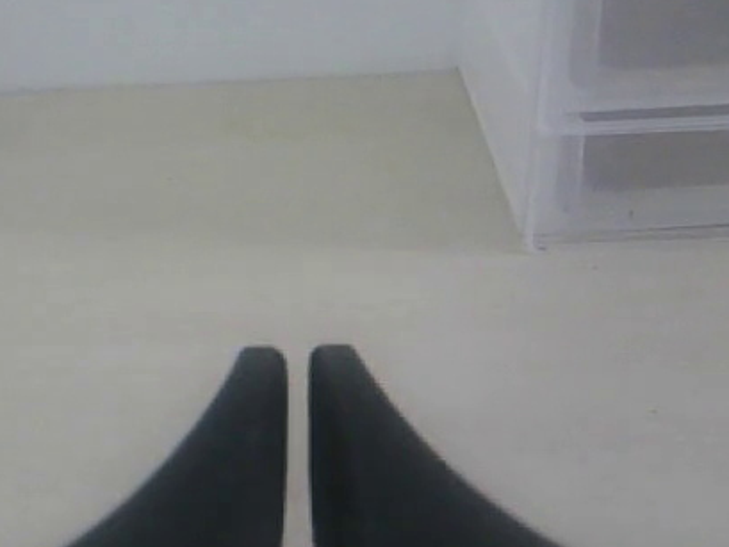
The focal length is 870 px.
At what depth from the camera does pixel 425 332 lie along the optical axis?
427 mm

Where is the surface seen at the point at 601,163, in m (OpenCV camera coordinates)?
(0.121, -0.057, 0.458)

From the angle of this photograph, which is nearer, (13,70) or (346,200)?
(346,200)

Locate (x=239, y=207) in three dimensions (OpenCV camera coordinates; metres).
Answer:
(-0.076, -0.040, 0.526)

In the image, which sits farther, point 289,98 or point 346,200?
point 289,98

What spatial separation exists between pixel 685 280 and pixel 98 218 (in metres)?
0.329

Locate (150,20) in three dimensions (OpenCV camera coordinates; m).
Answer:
(-0.162, -0.192, 0.644)

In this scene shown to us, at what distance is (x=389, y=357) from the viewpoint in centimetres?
41.3

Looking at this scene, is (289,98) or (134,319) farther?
(289,98)

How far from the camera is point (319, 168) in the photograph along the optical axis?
1.841 feet

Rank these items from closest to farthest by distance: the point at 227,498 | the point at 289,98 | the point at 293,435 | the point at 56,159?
1. the point at 227,498
2. the point at 293,435
3. the point at 56,159
4. the point at 289,98

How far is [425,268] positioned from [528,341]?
7.4cm

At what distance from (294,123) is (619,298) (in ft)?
0.886

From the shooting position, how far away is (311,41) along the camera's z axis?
0.659 m

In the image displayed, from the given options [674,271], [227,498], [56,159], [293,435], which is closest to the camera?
[227,498]

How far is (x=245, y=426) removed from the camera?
0.092 m

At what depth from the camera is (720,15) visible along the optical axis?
1.366 feet

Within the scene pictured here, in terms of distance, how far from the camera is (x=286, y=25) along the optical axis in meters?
0.650

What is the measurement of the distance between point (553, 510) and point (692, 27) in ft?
0.765

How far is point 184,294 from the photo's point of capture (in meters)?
0.456

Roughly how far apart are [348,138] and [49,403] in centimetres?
28.5

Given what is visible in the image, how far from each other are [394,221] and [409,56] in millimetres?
212

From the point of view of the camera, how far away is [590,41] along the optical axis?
0.421 metres
